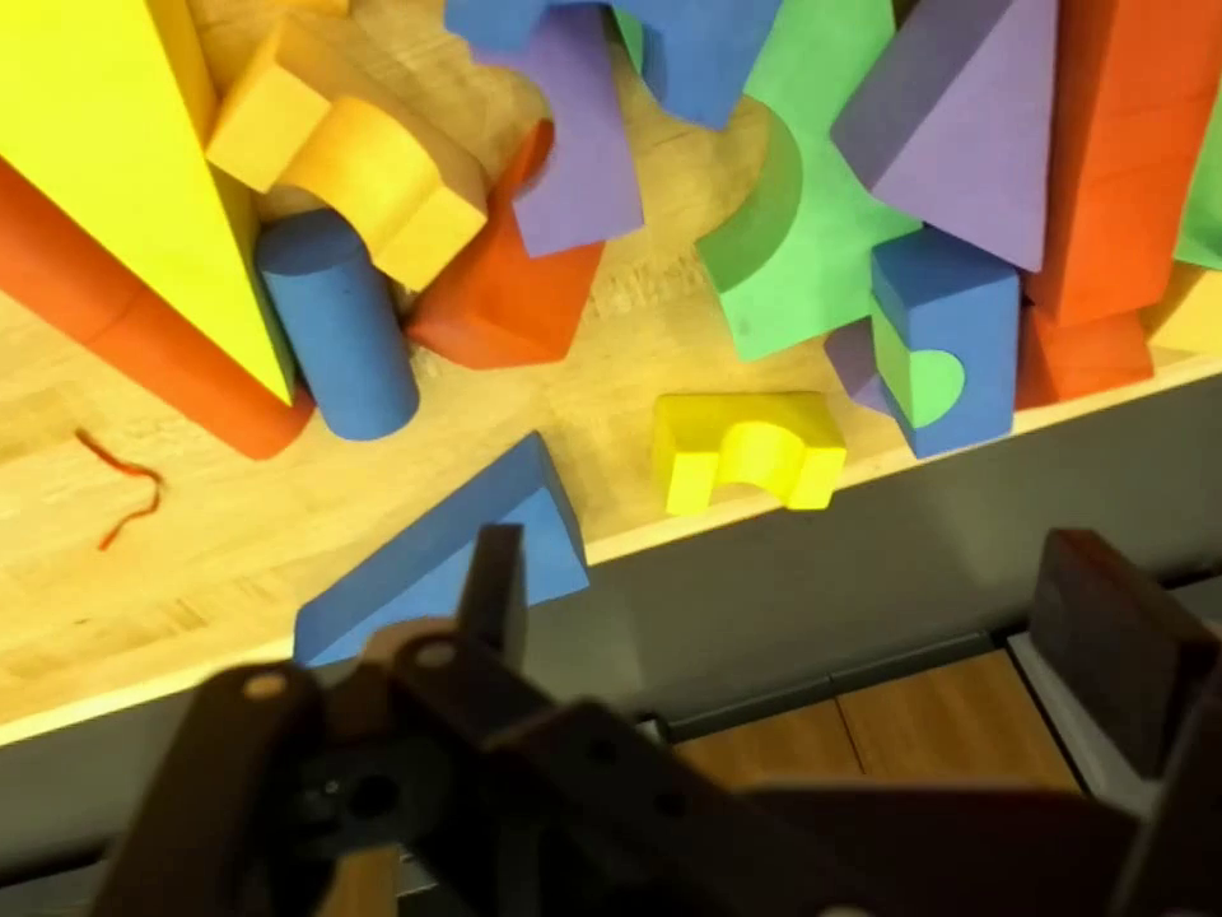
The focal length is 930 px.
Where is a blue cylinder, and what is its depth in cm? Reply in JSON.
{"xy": [343, 338], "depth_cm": 30.4}
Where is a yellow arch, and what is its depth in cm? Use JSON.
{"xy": [751, 438], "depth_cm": 40.2}
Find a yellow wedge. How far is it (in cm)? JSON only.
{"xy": [77, 140], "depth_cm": 25.1}
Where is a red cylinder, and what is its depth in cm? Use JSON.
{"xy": [27, 243], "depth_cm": 27.1}
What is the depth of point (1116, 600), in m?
0.136
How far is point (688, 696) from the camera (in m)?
2.365
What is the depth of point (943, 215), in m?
0.280
